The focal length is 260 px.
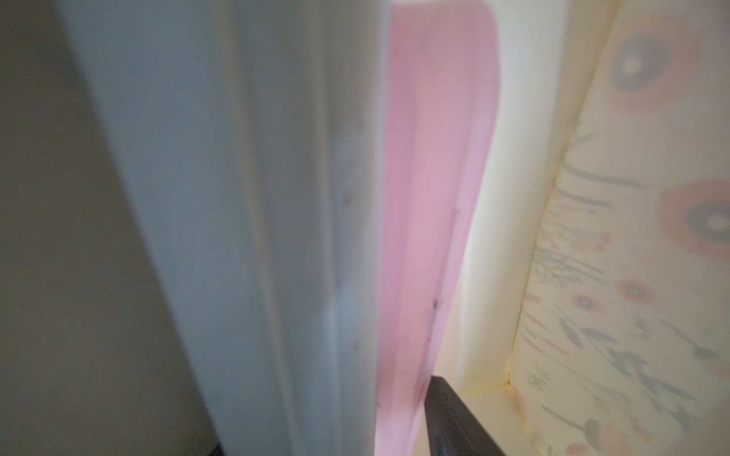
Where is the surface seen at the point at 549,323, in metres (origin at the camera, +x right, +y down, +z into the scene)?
(0.099, 0.040, 0.129)

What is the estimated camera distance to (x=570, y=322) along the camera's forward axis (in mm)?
122

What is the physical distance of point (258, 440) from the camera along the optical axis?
0.07 meters

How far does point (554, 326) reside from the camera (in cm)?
12.7

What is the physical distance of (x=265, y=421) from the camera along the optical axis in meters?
0.07

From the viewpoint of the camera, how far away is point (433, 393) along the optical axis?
85 millimetres

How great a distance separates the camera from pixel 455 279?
126 mm

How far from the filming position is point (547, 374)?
5.24 inches

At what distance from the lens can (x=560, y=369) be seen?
0.421ft

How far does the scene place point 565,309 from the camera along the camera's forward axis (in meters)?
0.12
